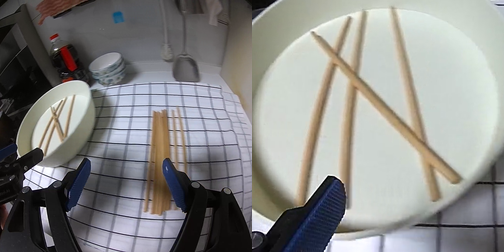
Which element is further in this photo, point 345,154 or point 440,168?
point 345,154

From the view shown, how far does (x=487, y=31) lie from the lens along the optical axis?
26.2 centimetres

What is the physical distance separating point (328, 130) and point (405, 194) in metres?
0.096

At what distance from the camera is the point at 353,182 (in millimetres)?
247

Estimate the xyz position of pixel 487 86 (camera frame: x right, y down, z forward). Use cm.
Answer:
(10.4, -3.7, 26.6)

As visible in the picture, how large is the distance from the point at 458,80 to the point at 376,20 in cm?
13.4

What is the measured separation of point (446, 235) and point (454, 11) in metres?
0.228

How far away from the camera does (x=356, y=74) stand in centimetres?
29.8

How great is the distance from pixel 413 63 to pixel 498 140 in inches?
5.28

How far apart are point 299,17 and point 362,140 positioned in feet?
0.591

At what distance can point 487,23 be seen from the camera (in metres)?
0.257

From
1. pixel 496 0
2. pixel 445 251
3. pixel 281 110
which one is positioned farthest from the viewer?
pixel 496 0

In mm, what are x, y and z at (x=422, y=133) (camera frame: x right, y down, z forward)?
(39, 7, 255)

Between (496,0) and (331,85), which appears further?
(496,0)

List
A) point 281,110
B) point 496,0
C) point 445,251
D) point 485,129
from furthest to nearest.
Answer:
1. point 496,0
2. point 281,110
3. point 485,129
4. point 445,251

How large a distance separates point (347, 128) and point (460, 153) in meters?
0.103

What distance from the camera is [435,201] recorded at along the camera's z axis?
0.221 m

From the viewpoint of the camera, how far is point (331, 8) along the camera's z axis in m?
0.346

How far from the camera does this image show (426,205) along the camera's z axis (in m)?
0.223

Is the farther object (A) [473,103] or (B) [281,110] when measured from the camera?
(B) [281,110]

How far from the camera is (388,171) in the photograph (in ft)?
0.806

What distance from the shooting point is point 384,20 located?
0.338 meters

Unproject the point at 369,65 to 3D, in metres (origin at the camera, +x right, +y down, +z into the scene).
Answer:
(-0.010, -0.063, 0.307)
